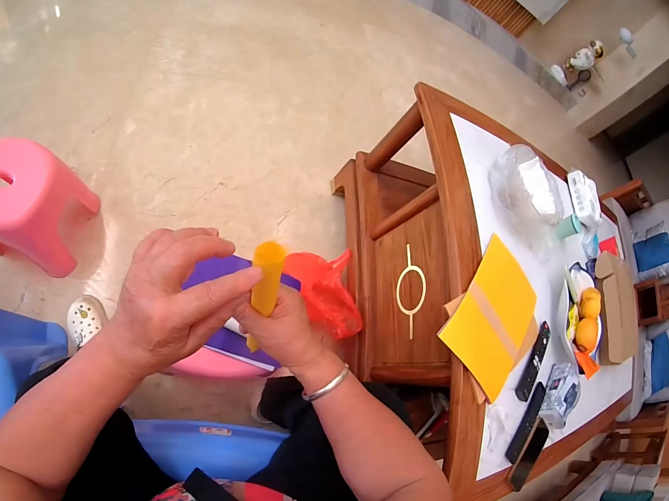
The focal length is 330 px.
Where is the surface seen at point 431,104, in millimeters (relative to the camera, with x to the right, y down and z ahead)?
(222, -311, 647)

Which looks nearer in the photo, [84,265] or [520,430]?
[520,430]

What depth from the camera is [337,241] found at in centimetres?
104.9

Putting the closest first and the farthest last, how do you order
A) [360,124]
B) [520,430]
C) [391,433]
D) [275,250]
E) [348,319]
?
[275,250] → [391,433] → [520,430] → [348,319] → [360,124]

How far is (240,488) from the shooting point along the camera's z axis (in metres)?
0.321

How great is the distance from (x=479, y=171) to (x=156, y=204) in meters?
0.881

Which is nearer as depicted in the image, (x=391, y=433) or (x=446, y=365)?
(x=391, y=433)

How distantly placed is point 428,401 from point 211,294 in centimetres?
75.7

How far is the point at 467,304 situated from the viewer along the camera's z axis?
1.624 feet

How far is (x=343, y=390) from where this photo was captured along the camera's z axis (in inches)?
14.21

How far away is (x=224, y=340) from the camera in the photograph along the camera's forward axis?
545mm

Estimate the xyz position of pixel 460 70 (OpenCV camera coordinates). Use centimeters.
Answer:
(81.3, -107.2, 168.5)

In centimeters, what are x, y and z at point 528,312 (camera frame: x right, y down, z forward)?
(39.8, 11.3, 57.6)

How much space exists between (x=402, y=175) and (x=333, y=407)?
740 mm

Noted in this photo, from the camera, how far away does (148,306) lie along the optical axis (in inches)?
8.66

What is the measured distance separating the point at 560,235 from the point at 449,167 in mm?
310

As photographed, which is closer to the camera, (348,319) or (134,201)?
(348,319)

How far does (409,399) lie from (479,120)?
714 mm

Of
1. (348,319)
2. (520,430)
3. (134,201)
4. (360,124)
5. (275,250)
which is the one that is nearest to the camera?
(275,250)

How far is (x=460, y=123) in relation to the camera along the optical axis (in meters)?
0.673

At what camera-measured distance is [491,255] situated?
55.1 cm

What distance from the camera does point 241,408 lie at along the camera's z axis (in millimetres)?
786

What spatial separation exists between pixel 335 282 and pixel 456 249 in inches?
15.27
